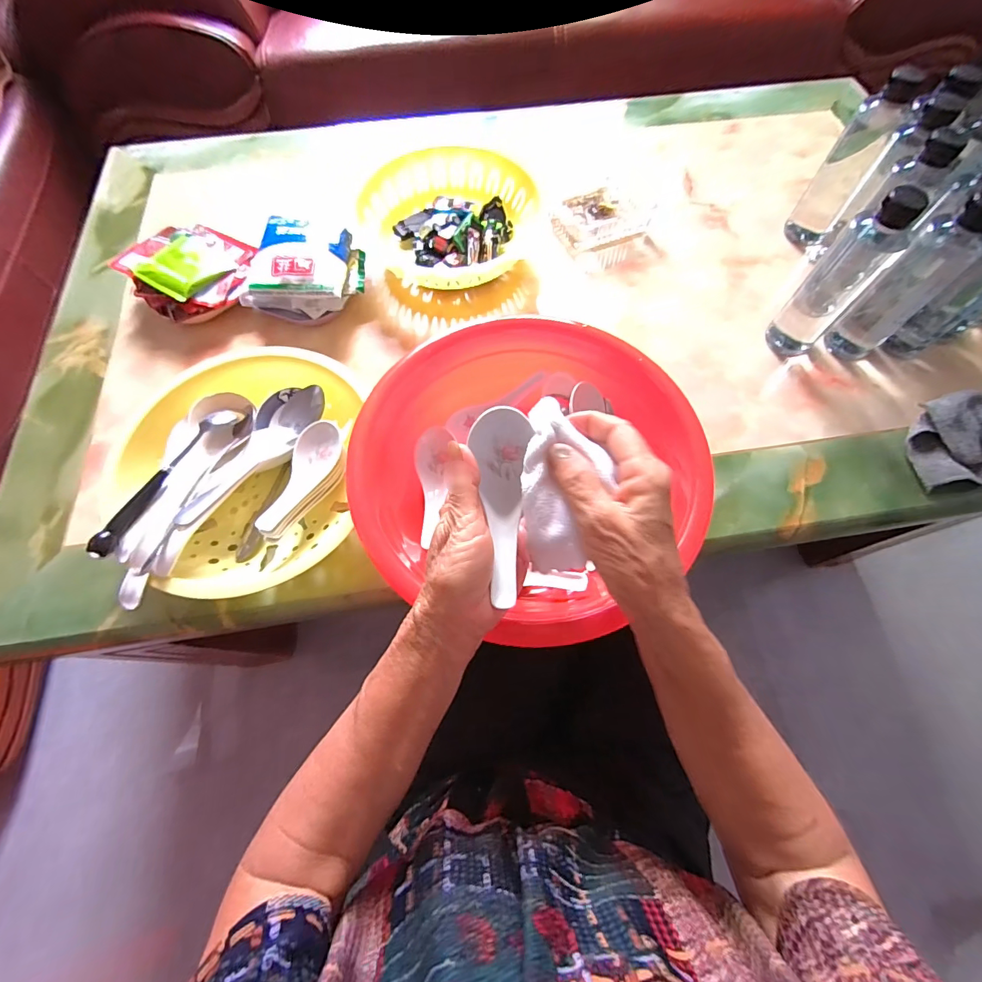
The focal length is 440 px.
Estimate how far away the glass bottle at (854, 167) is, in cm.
52.5
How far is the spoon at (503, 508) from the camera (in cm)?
28.7
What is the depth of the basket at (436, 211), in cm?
58.1
